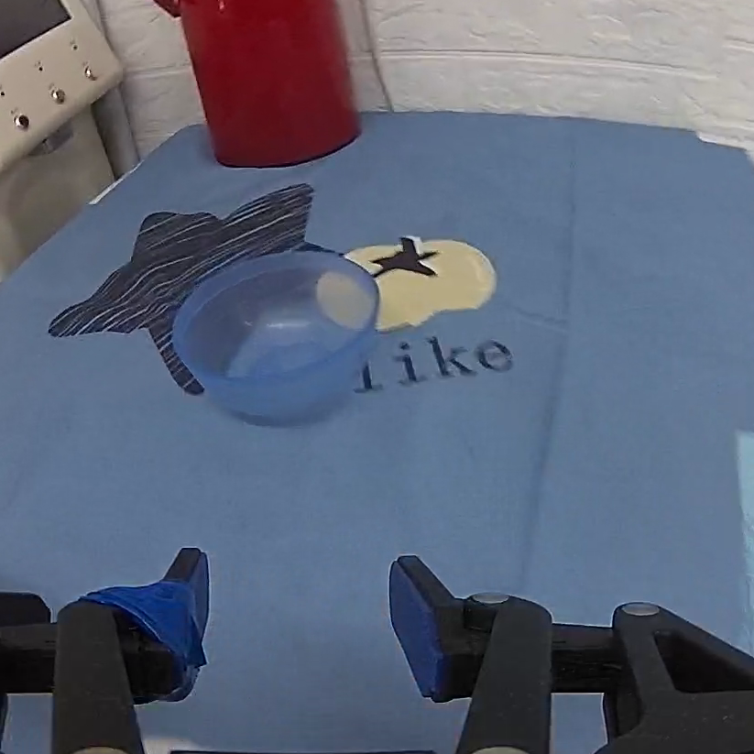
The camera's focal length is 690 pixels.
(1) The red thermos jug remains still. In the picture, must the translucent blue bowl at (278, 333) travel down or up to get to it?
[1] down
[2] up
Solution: [2] up
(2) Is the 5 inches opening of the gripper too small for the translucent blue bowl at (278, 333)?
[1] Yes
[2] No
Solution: [2] No
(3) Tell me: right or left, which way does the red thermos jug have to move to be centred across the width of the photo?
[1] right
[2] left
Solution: [1] right
